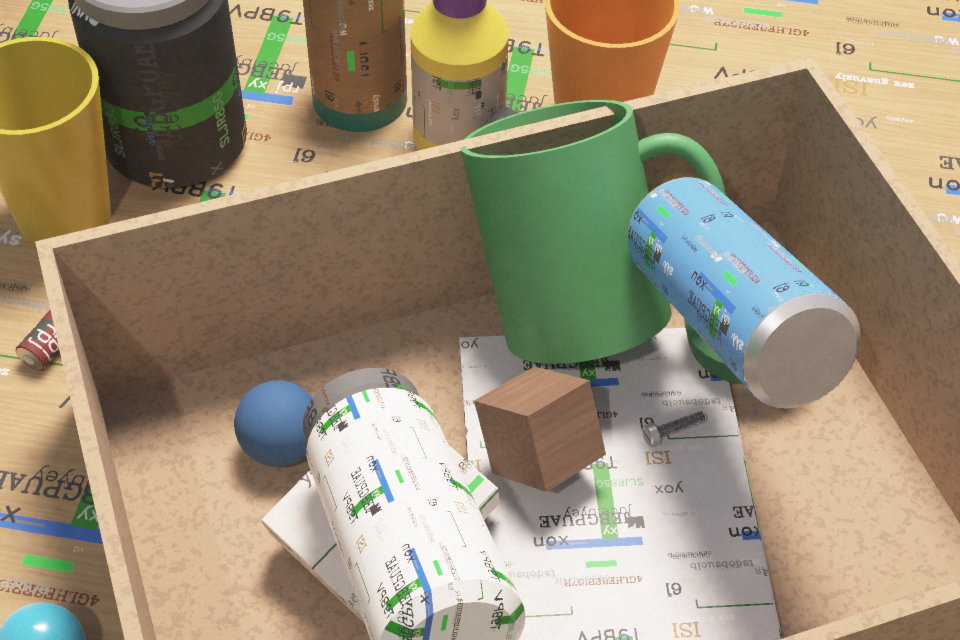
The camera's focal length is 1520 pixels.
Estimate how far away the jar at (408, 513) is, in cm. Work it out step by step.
True size ≈ 5.8 cm
Edge pixels: (335, 540), (470, 492)
Size in the image = √((470 − 335)² + (540 − 492)²) = 143 px
Depth = focal length × true size / size in the image = 1520 × 5.8 / 143 = 61.7 cm
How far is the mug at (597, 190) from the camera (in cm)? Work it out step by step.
True size ≈ 13.1 cm
Edge pixels: (576, 101), (634, 346)
Size in the image = √((634 − 576)² + (346 − 101)²) = 252 px
Depth = focal length × true size / size in the image = 1520 × 13.1 / 252 = 79.0 cm
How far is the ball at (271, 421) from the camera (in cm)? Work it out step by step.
True size ≈ 4.1 cm
Edge pixels: (267, 465), (275, 380)
Size in the image = √((275 − 267)² + (465 − 380)²) = 85 px
Depth = focal length × true size / size in the image = 1520 × 4.1 / 85 = 73.3 cm
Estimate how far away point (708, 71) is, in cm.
95.8
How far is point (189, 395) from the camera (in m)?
0.793
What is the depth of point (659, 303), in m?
0.754
